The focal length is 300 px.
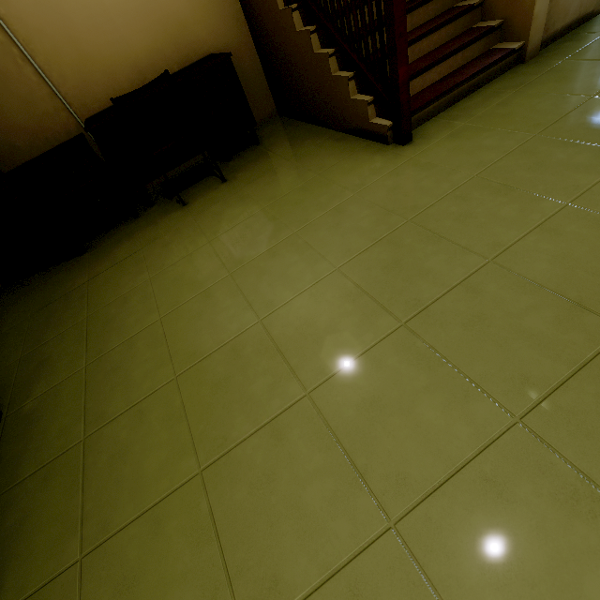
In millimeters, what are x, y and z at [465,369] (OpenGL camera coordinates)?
(595, -251, -1079)

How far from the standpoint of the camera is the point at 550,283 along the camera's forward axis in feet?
3.89

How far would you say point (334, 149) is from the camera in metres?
2.58

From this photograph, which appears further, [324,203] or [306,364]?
[324,203]

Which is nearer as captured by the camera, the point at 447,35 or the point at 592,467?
the point at 592,467

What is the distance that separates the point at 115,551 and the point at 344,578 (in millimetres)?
819

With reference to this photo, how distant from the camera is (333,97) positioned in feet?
8.43

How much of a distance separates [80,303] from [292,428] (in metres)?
2.05

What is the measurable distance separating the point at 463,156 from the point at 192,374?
2080 millimetres

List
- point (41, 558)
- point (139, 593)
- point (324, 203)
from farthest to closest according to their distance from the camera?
point (324, 203) → point (41, 558) → point (139, 593)

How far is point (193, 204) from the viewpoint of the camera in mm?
2781

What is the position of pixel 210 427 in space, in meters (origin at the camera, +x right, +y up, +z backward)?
(-0.38, -0.53, -1.26)

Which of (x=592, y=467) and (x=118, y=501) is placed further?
(x=118, y=501)

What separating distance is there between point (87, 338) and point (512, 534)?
7.50 feet

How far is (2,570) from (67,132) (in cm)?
334

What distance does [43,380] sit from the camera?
182 centimetres

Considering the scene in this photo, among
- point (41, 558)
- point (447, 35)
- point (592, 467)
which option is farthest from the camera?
point (447, 35)

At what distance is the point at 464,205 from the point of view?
1623mm

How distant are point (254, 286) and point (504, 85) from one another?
8.27 feet

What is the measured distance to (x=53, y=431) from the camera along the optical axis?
1523mm

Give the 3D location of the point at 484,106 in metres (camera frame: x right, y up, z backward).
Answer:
(1.37, 1.44, -2.24)

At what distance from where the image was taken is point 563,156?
162 cm

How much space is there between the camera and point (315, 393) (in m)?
1.21
